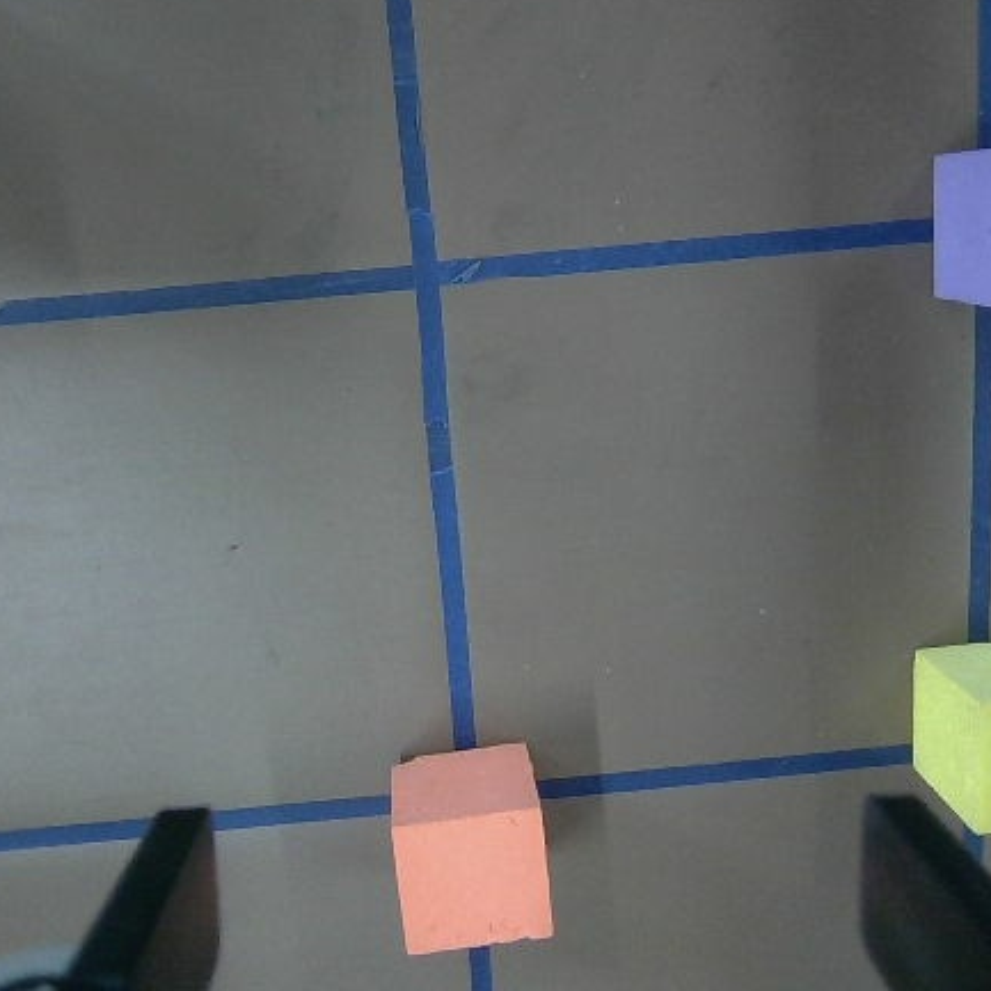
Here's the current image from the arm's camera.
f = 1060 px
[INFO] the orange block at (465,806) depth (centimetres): 43.6
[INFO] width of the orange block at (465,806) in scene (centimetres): 6.1
